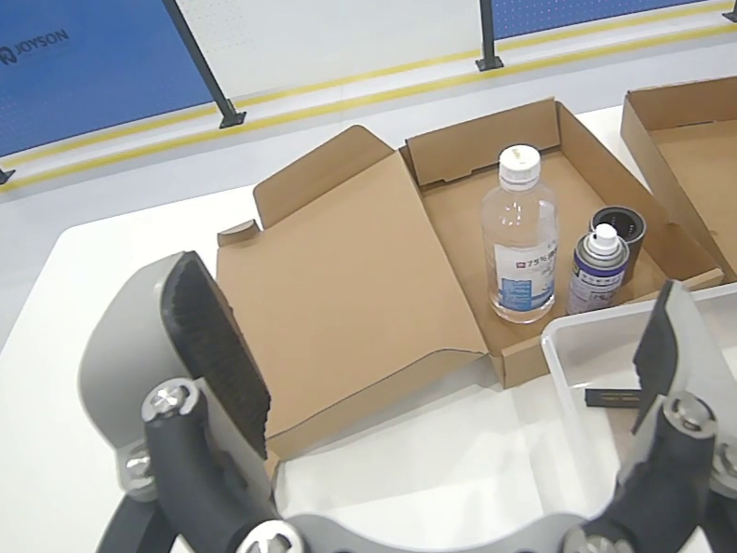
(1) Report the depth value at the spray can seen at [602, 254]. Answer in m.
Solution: 0.363
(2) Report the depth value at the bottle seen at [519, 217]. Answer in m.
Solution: 0.352
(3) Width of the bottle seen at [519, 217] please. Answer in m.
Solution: 0.060
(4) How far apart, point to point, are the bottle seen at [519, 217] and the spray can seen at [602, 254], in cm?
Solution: 7.7
